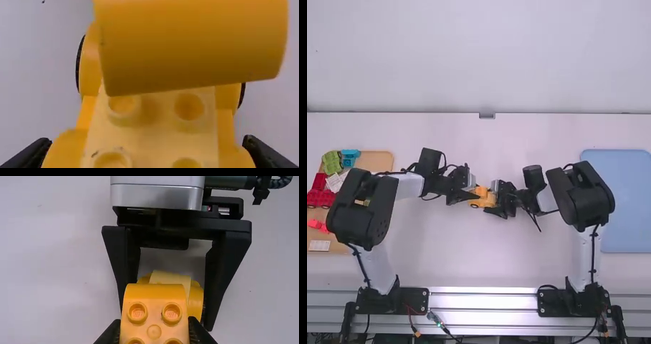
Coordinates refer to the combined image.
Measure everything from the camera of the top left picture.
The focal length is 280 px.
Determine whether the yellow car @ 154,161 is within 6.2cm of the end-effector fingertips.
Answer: yep
